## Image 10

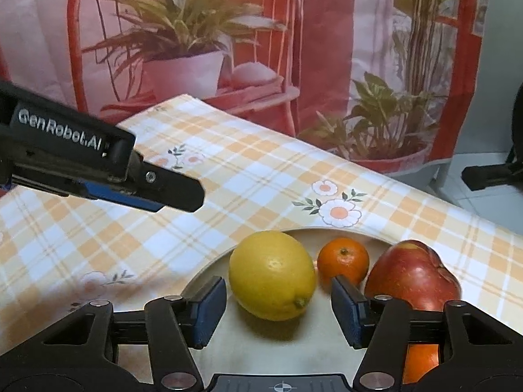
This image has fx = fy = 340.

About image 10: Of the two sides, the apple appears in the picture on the right.
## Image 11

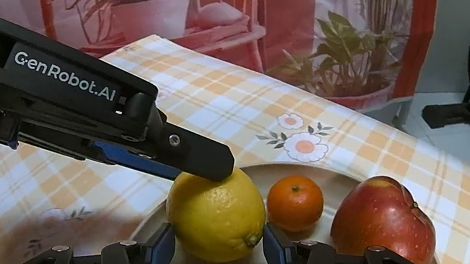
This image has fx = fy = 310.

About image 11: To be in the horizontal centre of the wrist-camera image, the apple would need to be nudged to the left.
